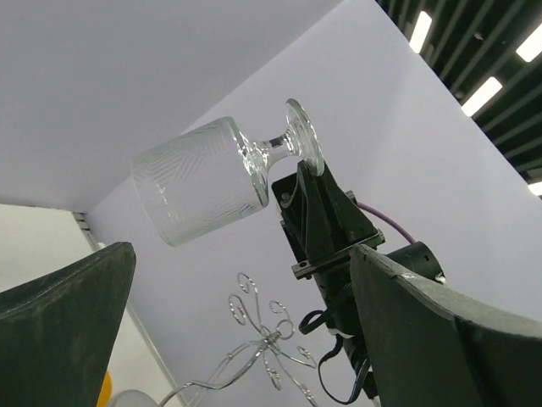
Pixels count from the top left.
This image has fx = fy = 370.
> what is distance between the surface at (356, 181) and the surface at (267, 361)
487 mm
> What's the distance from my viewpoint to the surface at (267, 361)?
873 mm
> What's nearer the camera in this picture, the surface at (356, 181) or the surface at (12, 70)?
The surface at (12, 70)
